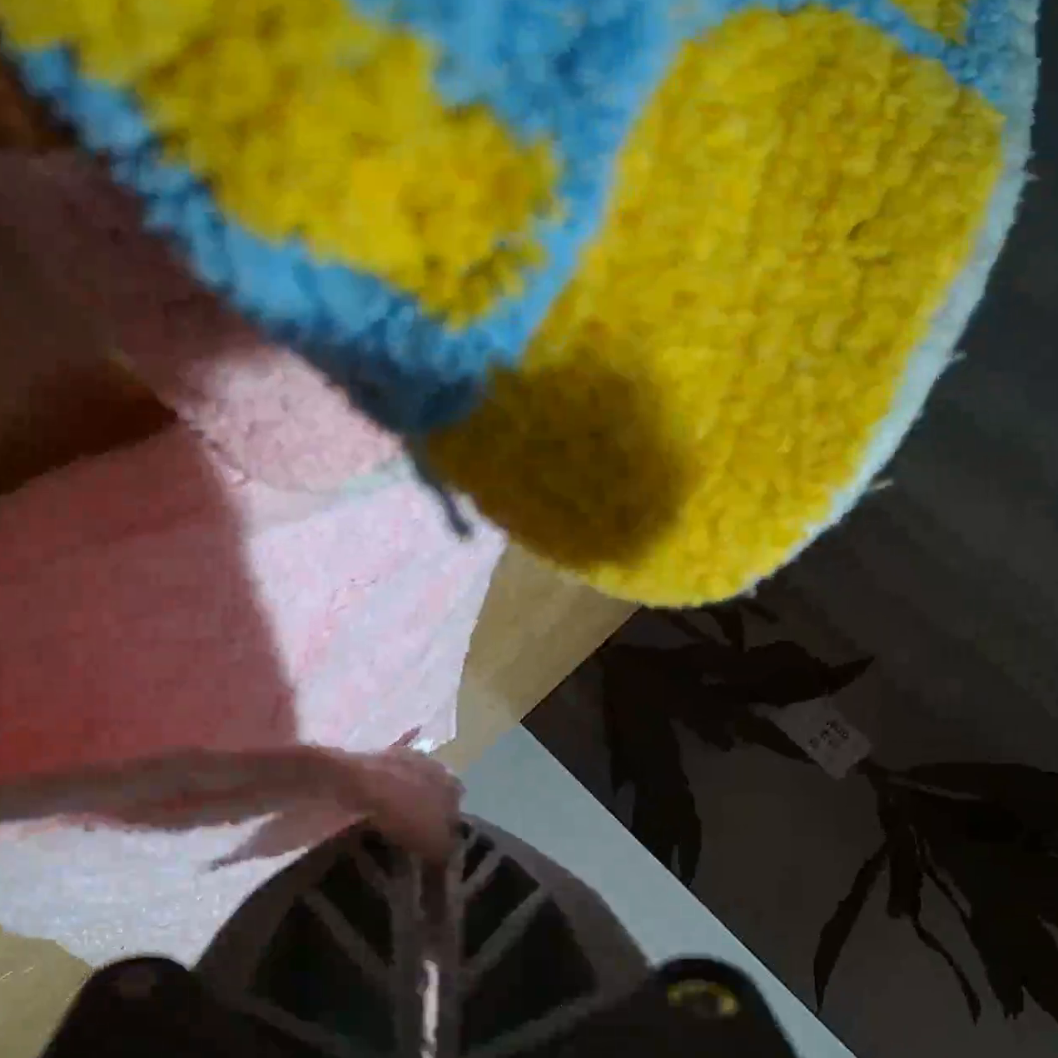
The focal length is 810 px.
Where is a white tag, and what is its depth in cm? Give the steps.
Pixel: (822, 727)
Edge pixels: (796, 705), (856, 765)
Size in pixels = √((856 - 796)² + (765 - 705)²) = 85 px
Actual size ≈ 12.0 cm
Distance from the camera = focal length × actual size / size in pixels = 810 × 12.0 / 85 = 114.4 cm
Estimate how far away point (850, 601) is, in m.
1.31
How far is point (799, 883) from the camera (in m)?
1.18
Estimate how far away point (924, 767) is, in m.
1.11
